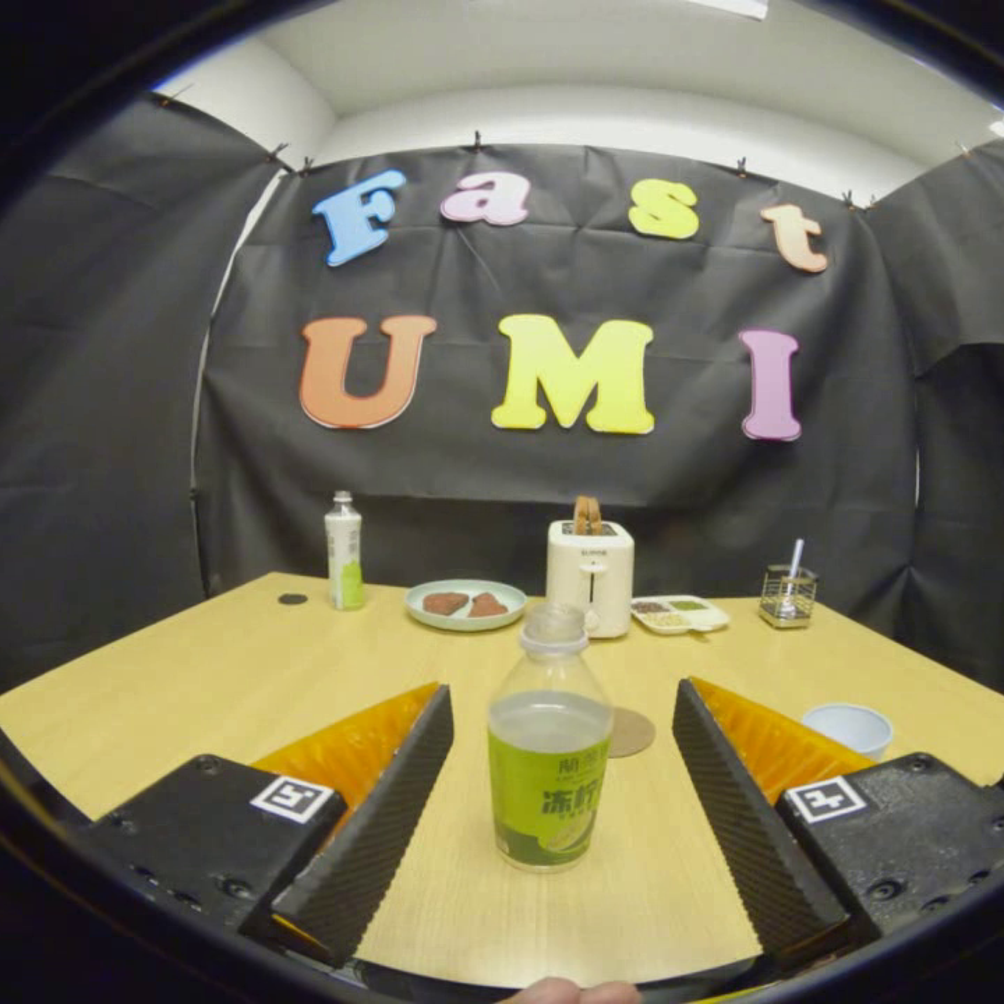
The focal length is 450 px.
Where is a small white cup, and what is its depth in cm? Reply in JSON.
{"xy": [852, 723], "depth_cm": 24.8}
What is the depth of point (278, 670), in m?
0.40
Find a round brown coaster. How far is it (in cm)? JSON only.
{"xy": [635, 729], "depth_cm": 38.2}
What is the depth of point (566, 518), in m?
0.89
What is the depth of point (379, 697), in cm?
39.5
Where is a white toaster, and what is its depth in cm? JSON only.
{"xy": [586, 559], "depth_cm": 61.2}
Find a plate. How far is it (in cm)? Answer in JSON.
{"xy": [455, 622], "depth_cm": 61.4}
